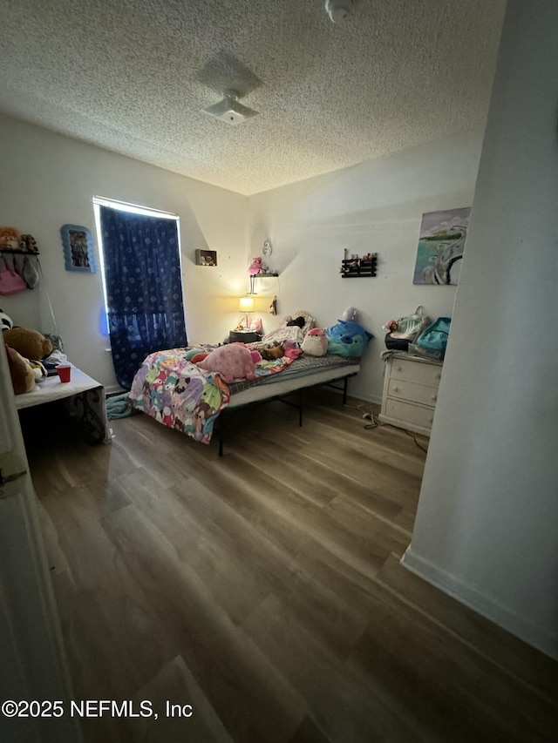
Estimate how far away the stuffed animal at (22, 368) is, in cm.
185.5
